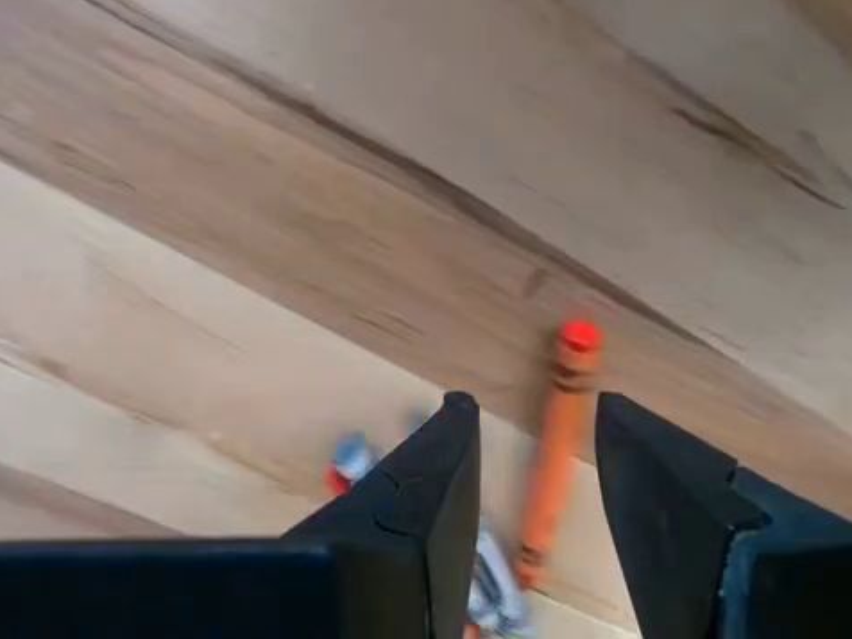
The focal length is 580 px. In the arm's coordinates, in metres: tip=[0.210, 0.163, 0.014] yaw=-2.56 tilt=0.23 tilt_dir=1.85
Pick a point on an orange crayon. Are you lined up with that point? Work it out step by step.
Orange crayon: pixel (580, 340)
Going straight down, the gripper lands at: (546, 344)
Offset right in the image ≈ 0.007 m
Offset up in the image ≈ 0.002 m
Image right, in the arm's axes = (cos(yaw), sin(yaw)) = (cos(-2.56), sin(-2.56)) = (-0.836, -0.549)
Image up, in the arm's axes = (-sin(yaw), cos(yaw)) = (0.549, -0.836)
Move = offset right * image right + offset up * image up = 0.007 * (-0.836, -0.549) + 0.002 * (0.549, -0.836) = (-0.005, -0.006) m
New position = tip + move = (0.210, 0.163) + (-0.005, -0.006) = (0.205, 0.157) m
Length of the move = sqrt((-0.005)^2 + (-0.006)^2) = 0.008 m
Lined up (within 0.02 m)? 0.008 < 0.02, so yes
